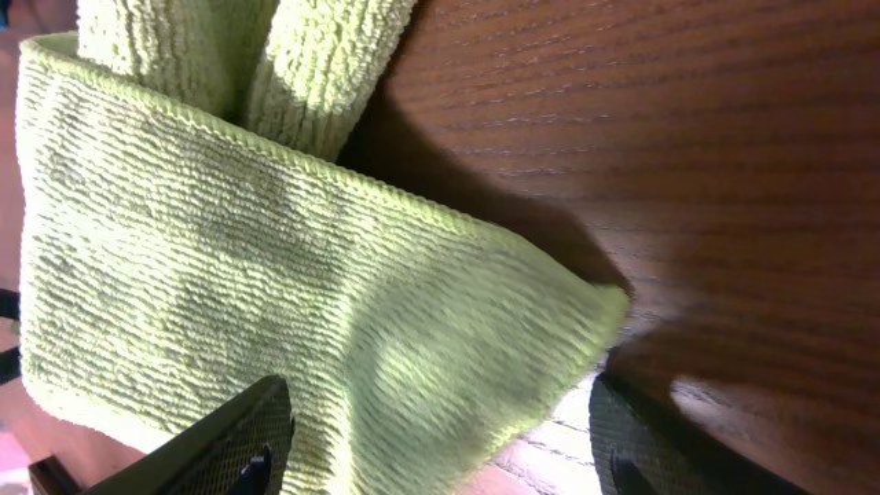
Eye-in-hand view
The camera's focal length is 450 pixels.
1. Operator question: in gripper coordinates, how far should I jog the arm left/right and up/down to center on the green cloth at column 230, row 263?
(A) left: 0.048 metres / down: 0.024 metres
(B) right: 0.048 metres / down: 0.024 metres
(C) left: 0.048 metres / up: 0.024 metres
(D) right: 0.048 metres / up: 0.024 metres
(C)
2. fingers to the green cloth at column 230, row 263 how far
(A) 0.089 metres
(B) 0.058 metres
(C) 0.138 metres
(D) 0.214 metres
(B)
